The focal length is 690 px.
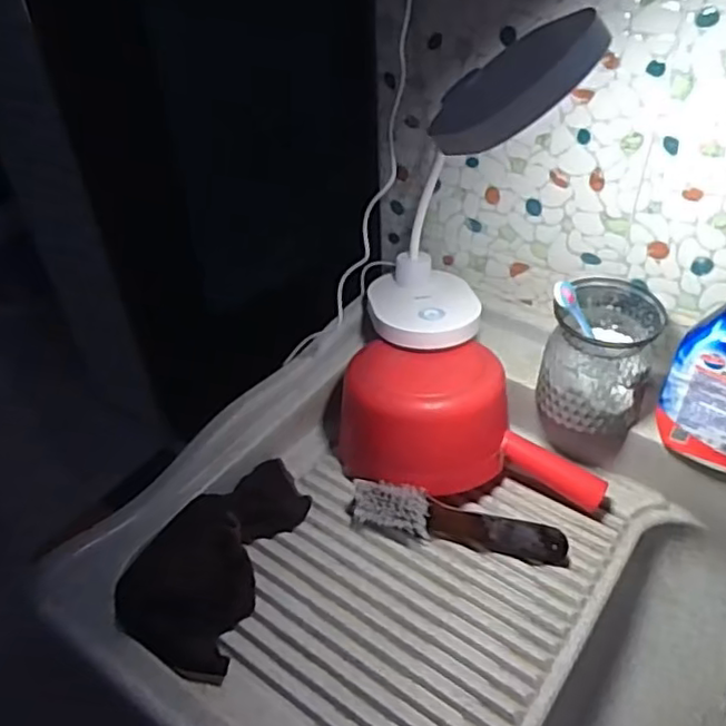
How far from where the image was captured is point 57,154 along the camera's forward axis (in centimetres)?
124.6

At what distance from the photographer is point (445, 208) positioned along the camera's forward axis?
0.785 meters

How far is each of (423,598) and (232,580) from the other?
169mm

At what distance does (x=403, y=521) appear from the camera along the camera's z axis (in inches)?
25.46

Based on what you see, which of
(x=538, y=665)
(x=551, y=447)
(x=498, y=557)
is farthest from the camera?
(x=551, y=447)

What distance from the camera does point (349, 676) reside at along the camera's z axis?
553 mm

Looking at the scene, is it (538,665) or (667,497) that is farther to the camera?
(667,497)

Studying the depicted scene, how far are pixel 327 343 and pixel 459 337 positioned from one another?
0.149 meters

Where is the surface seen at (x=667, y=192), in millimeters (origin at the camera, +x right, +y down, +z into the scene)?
(278, -156, 626)

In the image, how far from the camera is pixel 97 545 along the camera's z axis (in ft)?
1.964

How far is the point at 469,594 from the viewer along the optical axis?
0.610 m

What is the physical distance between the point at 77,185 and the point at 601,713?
1.177 m

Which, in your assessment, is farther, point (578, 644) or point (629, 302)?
point (629, 302)

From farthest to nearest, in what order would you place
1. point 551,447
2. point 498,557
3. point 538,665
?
point 551,447, point 498,557, point 538,665

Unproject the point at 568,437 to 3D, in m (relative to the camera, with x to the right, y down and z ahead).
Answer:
(0.226, 0.081, 0.750)

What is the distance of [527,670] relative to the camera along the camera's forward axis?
0.557 meters

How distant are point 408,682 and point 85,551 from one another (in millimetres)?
296

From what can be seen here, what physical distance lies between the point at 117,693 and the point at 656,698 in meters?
0.499

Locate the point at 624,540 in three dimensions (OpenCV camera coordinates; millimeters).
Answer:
(255, 173, 665)

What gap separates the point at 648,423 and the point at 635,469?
2.24 inches

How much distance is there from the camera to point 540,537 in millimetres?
635

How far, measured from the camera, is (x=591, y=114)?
62.7 centimetres

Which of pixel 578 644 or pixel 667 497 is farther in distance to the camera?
pixel 667 497
